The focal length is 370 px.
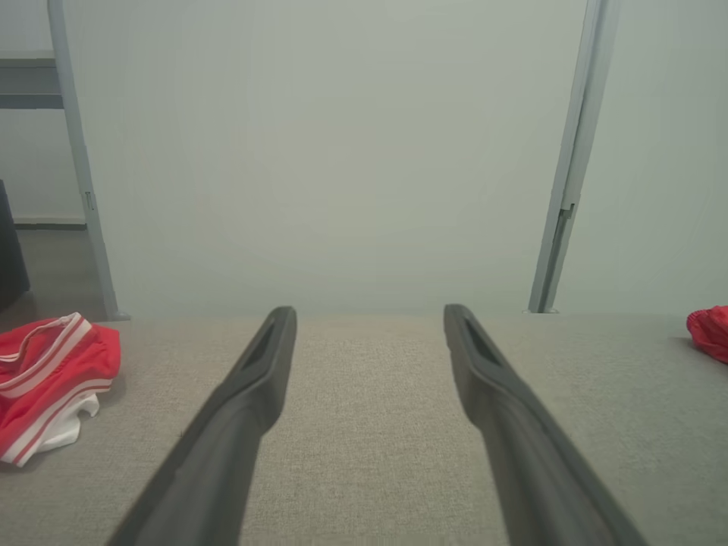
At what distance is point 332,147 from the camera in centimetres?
74.7

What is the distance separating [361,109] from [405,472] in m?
0.652

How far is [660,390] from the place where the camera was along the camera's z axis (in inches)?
14.60

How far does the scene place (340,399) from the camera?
1.139 feet

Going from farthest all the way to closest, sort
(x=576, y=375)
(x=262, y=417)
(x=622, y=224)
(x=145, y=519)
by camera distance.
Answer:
(x=622, y=224)
(x=576, y=375)
(x=262, y=417)
(x=145, y=519)

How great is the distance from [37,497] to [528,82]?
91.0cm

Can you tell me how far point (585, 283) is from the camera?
0.894 m

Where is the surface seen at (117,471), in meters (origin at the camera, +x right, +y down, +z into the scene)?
(-0.182, 0.147, 0.269)

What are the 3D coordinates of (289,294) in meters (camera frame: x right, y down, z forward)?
(-0.166, 0.049, 0.841)

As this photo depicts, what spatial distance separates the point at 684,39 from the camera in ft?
2.380

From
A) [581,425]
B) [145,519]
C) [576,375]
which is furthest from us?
[576,375]

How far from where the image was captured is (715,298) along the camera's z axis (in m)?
0.929

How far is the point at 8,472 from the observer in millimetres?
266

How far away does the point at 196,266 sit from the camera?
805mm

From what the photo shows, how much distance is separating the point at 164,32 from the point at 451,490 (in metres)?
0.816

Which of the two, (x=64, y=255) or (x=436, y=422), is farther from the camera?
(x=64, y=255)

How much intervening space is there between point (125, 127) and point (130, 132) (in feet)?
0.037

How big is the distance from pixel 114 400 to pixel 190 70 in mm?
598

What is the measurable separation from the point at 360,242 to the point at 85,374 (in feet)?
1.874

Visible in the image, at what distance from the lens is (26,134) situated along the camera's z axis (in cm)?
219.7

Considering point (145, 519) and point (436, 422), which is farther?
point (436, 422)

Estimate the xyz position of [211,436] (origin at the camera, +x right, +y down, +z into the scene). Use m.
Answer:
(-0.026, 0.029, 0.064)

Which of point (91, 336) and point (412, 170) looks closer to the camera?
point (91, 336)
